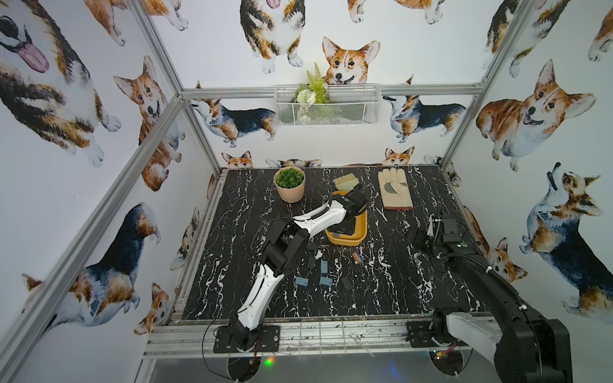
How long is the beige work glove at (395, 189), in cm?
23.9
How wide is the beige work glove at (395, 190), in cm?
12.9
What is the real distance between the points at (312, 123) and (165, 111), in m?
0.524
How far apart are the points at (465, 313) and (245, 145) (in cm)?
107.1
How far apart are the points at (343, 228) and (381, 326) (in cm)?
34.1
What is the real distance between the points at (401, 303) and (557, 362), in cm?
45.2
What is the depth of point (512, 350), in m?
0.416
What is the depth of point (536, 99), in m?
0.751
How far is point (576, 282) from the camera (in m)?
0.637
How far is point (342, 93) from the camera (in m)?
0.930
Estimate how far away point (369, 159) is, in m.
1.255
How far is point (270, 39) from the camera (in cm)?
81.8
